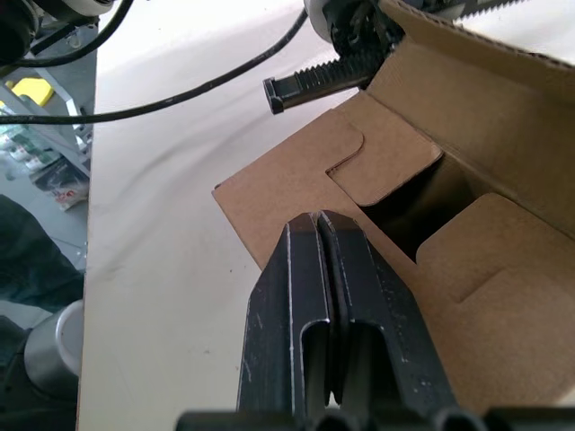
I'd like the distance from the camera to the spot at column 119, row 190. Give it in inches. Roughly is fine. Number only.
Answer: 9
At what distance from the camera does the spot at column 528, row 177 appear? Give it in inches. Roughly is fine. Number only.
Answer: 4
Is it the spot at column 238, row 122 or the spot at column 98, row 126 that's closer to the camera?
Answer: spot at column 238, row 122
